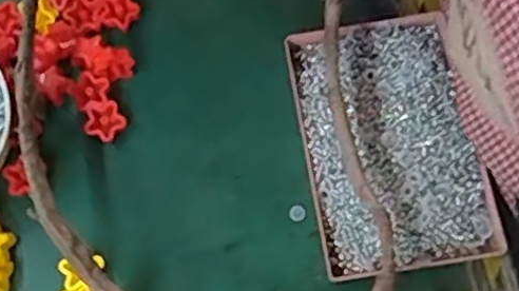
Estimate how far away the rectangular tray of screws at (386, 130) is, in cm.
42.7
